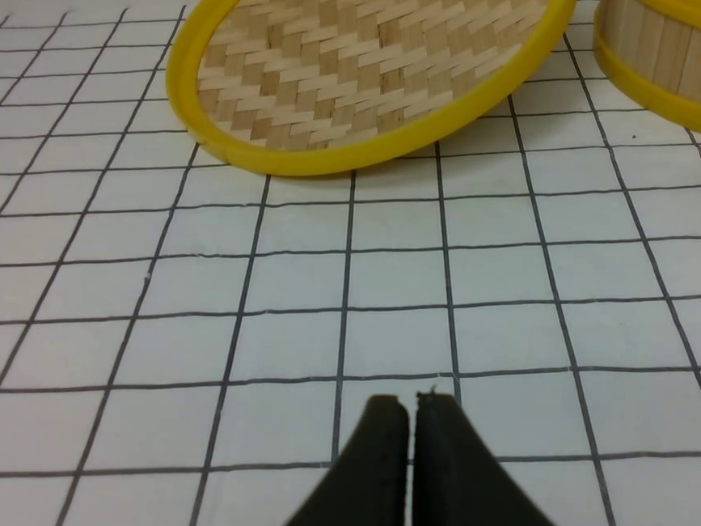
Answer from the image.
[request] The surface at column 657, row 336 and the surface at column 607, row 394: distance? Give it in cm. Round it.
[reply] 4 cm
[request] Report the point-to-point distance between the surface at column 444, row 110 and the surface at column 560, row 457. Give it in cm. Round it.
[reply] 18 cm
[request] Which would the camera see as farther away: the surface at column 444, row 110 or the surface at column 636, row 451?
[reply] the surface at column 444, row 110
